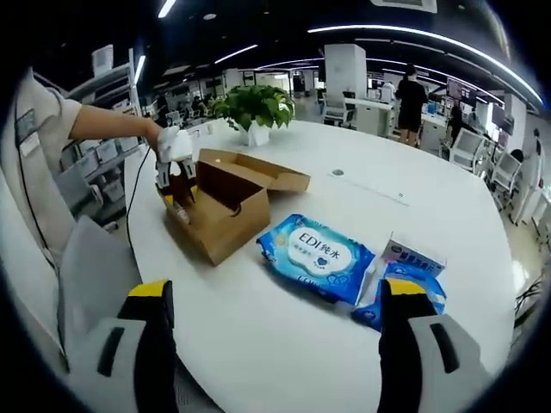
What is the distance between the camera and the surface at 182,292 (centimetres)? 25.9
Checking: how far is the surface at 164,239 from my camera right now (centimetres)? 36.8
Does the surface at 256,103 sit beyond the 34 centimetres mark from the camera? yes
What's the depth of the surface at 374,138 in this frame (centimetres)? 84.6
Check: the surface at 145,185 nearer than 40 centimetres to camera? no
